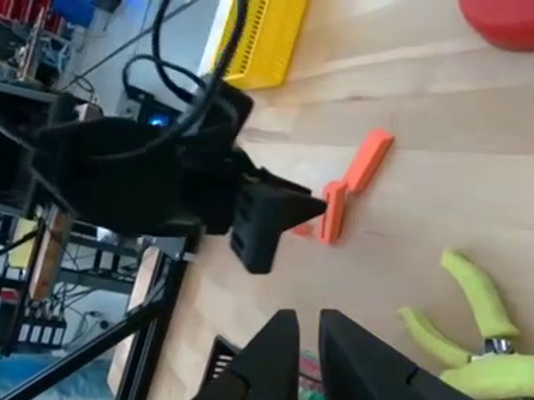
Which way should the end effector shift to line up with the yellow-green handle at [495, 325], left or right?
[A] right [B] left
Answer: A
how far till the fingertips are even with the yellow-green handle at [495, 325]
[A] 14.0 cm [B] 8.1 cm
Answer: A
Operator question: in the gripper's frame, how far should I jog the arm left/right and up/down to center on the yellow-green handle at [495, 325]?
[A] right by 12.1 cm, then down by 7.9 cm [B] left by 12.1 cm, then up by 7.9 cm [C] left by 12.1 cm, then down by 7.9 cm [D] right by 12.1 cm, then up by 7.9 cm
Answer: A
